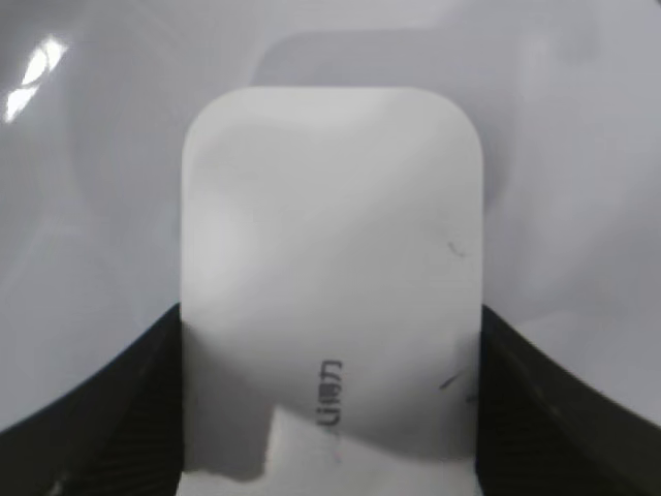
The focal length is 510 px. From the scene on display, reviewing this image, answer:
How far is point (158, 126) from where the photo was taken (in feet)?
0.403

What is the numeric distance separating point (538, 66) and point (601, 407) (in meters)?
0.082

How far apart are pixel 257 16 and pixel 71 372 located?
100 mm

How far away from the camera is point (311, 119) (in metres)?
0.100

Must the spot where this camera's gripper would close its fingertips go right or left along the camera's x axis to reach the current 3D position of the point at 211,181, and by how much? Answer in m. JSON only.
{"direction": "left", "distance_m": 0.023}

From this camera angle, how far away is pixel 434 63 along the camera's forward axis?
4.85 inches

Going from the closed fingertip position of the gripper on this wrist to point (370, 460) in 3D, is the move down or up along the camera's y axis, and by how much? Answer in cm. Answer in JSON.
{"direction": "down", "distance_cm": 2.1}

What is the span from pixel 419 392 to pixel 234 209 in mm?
52

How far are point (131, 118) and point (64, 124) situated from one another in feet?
0.052

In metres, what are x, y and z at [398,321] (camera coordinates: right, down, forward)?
(0.013, 0.019, 0.101)

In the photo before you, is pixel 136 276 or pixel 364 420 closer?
pixel 364 420

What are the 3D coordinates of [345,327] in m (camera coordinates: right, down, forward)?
(0.003, 0.020, 0.101)

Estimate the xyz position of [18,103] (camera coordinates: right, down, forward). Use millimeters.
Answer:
(-75, -30, 121)

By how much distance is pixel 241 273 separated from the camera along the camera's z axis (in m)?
0.101

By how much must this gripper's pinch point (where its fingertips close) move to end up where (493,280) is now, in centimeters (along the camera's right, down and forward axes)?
(4.2, -1.2, 0.9)

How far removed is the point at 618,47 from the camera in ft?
0.408

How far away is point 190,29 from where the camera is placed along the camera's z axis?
0.120 m

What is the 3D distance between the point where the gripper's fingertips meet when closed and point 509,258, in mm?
50

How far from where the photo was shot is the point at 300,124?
10.1 centimetres

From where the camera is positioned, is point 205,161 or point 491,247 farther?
point 491,247

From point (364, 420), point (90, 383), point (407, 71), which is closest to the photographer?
point (90, 383)

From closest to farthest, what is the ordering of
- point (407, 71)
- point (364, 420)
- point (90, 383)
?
point (90, 383) < point (364, 420) < point (407, 71)

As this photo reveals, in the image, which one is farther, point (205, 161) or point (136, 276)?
point (136, 276)

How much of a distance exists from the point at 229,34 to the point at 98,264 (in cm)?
6.5

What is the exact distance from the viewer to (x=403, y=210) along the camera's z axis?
100mm

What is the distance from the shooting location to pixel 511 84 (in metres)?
0.124
